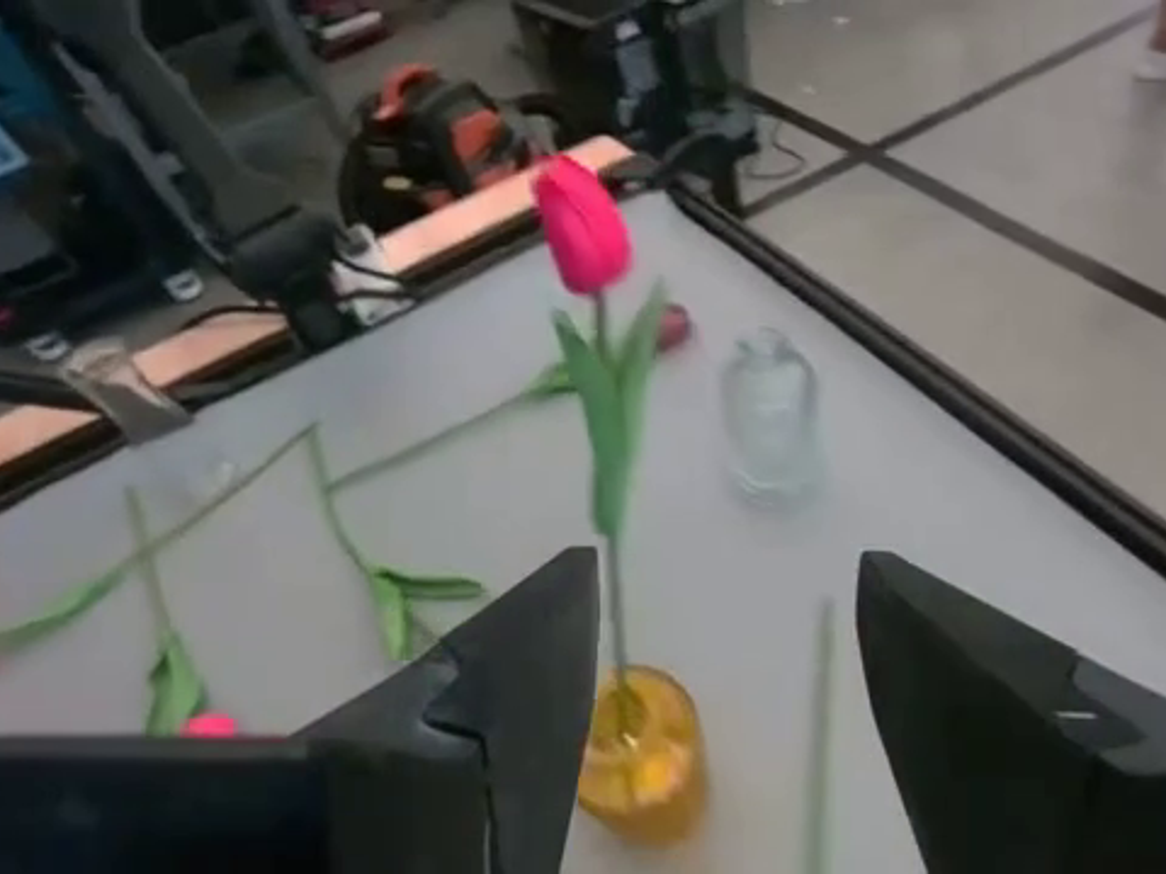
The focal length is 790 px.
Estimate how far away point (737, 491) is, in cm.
54.8
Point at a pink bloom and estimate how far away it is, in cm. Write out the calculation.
Position in the image: (584, 219)
Edge pixels: (556, 159), (606, 285)
Apparent size = sqrt((606 - 556)**2 + (285 - 159)**2) = 136 px
Physical size ~ 4.6 cm
Distance = focal length * physical size / apparent size = 790 * 4.6 / 136 = 26.7 cm
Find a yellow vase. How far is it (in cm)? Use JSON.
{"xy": [642, 768], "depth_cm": 34.7}
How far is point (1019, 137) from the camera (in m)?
2.327
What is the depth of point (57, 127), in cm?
219.0
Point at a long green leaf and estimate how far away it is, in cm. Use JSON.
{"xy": [178, 700], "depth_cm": 50.2}
